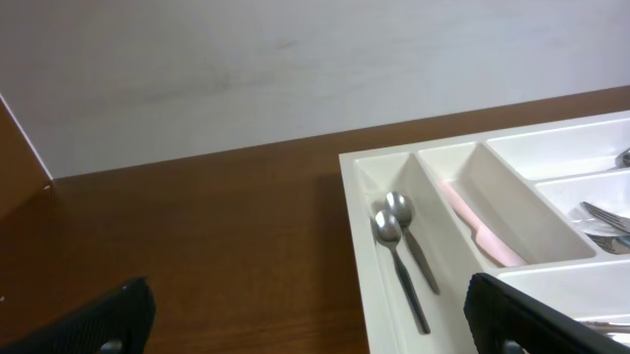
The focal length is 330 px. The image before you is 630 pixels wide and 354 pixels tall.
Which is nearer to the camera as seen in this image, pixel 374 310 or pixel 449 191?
pixel 374 310

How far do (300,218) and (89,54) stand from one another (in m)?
0.465

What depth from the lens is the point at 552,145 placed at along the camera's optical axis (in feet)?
1.329

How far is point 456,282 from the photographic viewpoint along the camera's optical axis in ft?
0.941

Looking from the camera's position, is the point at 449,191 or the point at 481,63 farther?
the point at 481,63

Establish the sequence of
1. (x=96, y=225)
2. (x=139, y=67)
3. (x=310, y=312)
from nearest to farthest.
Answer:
(x=310, y=312)
(x=96, y=225)
(x=139, y=67)

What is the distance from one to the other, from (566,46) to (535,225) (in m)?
0.425

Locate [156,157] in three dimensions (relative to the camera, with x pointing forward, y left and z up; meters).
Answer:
(0.643, 0.309, 0.039)

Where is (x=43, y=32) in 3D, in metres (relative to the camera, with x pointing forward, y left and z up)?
(0.534, 0.445, 0.237)

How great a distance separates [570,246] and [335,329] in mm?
199

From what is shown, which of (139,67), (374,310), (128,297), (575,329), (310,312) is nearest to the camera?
(575,329)

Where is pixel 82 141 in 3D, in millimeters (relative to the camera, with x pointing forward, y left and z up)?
(625, 445, 68)

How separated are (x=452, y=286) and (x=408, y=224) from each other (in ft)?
0.296

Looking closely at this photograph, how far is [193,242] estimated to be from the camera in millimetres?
408

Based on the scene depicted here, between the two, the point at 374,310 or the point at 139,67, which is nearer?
the point at 374,310

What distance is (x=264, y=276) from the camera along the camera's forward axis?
339 mm

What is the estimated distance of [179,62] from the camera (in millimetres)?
560

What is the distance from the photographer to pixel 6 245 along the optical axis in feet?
1.569

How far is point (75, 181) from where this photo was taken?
2.089ft

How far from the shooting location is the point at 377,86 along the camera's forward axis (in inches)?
22.97

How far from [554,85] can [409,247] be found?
1.547ft

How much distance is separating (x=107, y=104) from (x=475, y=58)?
651mm

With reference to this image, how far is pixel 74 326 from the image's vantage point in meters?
0.065
